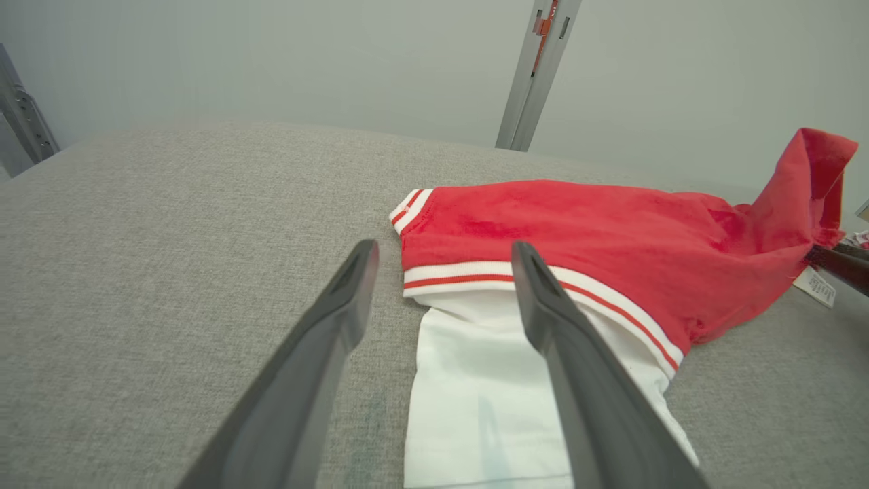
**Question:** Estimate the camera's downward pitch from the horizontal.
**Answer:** 42°

